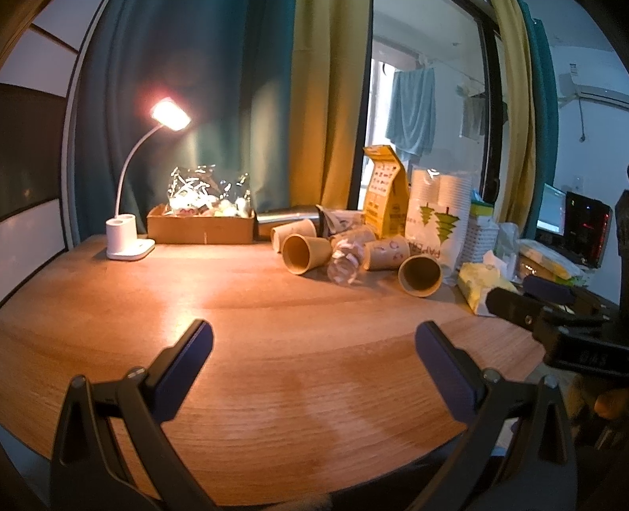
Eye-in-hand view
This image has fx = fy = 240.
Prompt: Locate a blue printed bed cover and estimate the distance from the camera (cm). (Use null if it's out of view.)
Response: null

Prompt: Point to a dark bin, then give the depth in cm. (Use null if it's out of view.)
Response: null

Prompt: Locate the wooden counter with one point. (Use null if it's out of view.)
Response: <243, 315>

